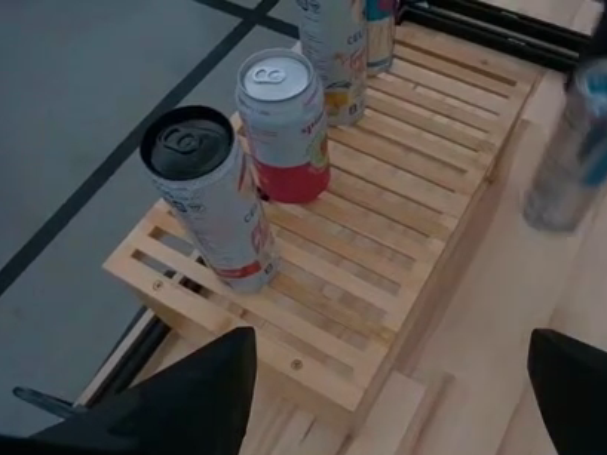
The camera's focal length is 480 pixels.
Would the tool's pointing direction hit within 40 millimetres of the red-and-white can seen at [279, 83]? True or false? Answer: false
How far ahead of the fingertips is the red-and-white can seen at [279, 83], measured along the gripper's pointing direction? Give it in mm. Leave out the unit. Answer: 270
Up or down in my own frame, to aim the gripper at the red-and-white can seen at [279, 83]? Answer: up
